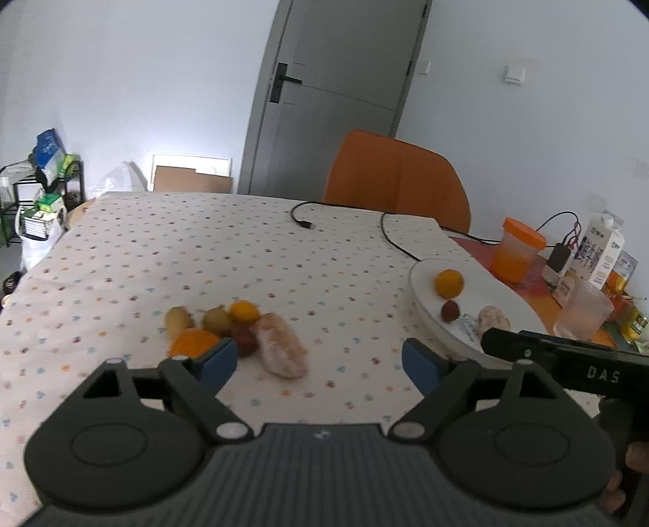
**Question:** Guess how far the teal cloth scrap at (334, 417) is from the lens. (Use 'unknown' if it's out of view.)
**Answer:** unknown

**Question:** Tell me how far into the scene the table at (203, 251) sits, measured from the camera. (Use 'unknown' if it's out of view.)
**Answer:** 34.4 cm

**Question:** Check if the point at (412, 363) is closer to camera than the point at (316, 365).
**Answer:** yes

